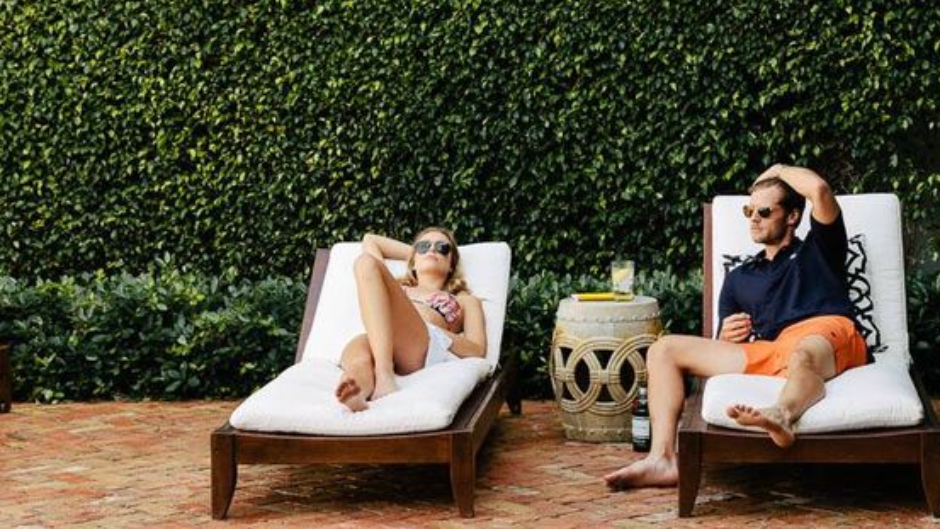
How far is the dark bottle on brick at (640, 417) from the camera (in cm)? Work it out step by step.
Edges: (641, 382), (640, 453)
Actual span: about 31.0 cm
Span in the image = sqrt((641 - 640)^2 + (453 - 382)^2) = 71 px
Focal length: about 1580 px
Depth = focal length * actual span / span in the image = 1580 * 31.0 / 71 = 689.9 cm
